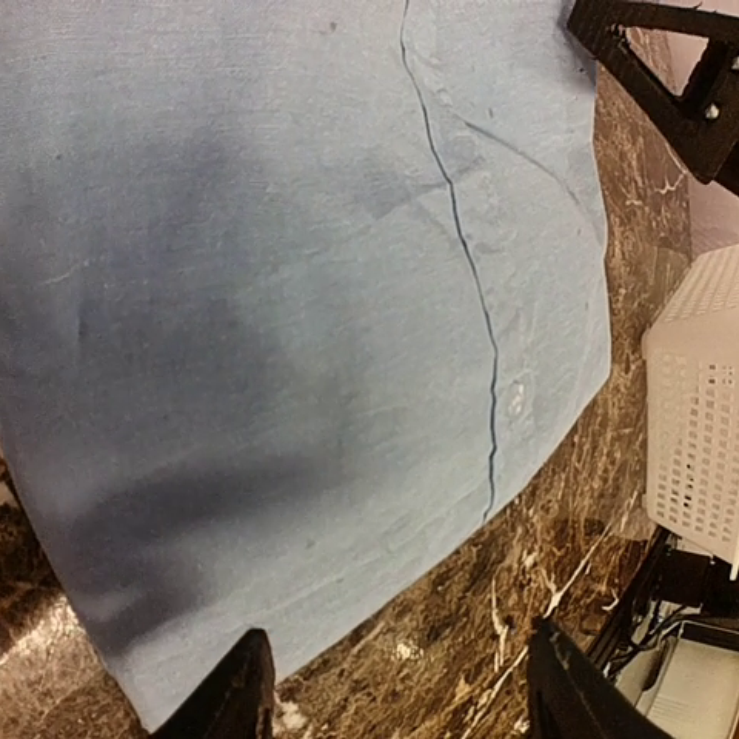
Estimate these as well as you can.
What's the left/right, up/down, in/out move that gets the jaws onto the cloth at (274, 250), in mm? Digits only. Count right and up and forward as positive. [-32, 63, 67]
